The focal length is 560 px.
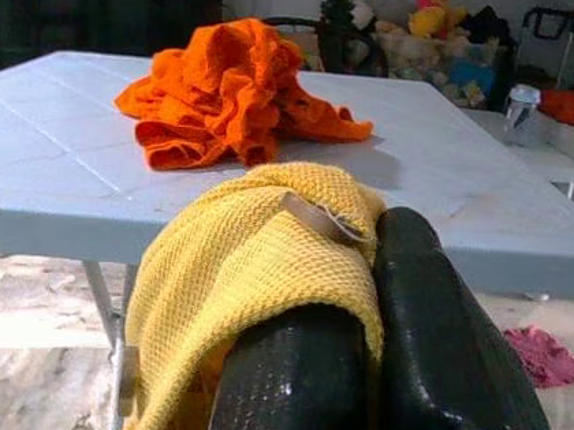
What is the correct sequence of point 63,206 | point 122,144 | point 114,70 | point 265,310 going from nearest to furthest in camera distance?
1. point 265,310
2. point 63,206
3. point 122,144
4. point 114,70

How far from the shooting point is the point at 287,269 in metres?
0.066

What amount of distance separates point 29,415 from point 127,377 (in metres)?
1.230

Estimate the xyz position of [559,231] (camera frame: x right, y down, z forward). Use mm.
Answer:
(244, 15, 488)

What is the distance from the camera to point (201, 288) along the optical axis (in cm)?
8.1

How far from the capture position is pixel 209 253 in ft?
0.263

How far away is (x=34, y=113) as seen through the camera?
2.129 ft

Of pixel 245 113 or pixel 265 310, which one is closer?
pixel 265 310

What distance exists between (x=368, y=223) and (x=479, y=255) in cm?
40.6

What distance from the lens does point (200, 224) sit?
8.4 cm

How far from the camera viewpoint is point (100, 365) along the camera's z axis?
4.260 ft

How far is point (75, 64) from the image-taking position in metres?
0.941

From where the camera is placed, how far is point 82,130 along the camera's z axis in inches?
23.63

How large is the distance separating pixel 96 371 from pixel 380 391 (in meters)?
1.335

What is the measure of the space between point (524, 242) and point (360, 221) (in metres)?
0.426

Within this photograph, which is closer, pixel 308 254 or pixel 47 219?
pixel 308 254

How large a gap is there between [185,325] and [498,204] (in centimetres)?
50.0

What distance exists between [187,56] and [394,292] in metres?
0.548

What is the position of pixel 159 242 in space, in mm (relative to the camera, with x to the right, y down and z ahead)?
(-21, 5, 94)

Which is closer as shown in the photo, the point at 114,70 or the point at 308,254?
the point at 308,254

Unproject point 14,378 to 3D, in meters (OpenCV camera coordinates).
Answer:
(-0.595, 0.358, 1.241)

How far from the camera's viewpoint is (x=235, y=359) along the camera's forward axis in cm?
6.2

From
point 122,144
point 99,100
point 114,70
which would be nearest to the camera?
point 122,144
